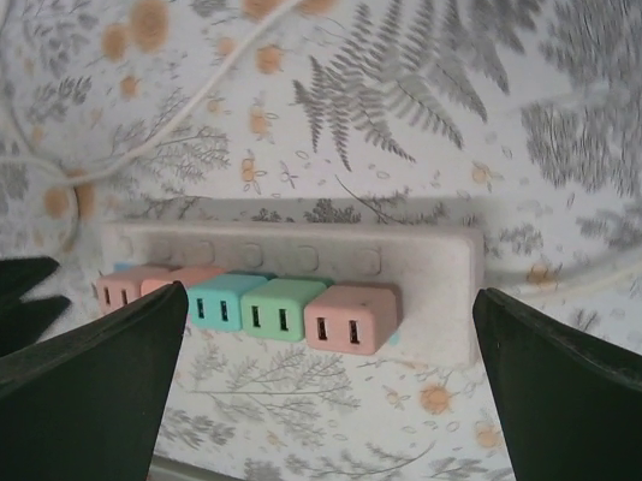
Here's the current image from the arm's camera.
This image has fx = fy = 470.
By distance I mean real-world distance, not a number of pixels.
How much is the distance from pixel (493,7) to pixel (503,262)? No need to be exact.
About 14 cm, straight-line.

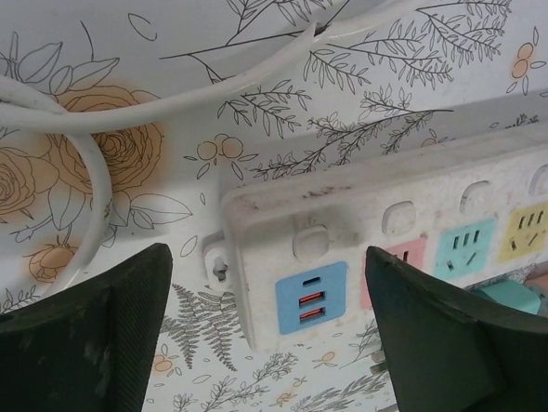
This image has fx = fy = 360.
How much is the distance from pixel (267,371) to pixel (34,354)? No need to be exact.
About 19 cm, straight-line.

